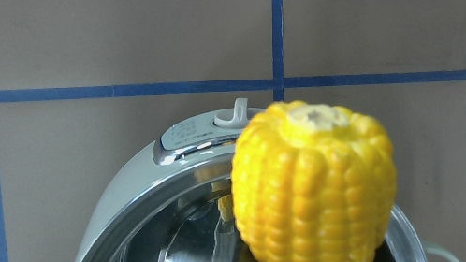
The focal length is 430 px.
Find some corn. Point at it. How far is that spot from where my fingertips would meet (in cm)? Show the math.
Where the fingertips would meet: pixel (306, 250), depth: about 16.0 cm
Corn: pixel (313, 177), depth: about 11.9 cm
Forward = object depth - fingertip depth = 11.9 - 16.0 = -4.1 cm
Right of the fingertips: about -0.1 cm
Down from the fingertips: about -3.5 cm
Distance = sqrt(forward^2 + right^2 + down^2) = sqrt((-4.1)^2 + (-0.1)^2 + (-3.5)^2) = 5.4 cm
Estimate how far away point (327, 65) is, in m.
0.401
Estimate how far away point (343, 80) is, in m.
0.406
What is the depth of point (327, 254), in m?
0.125
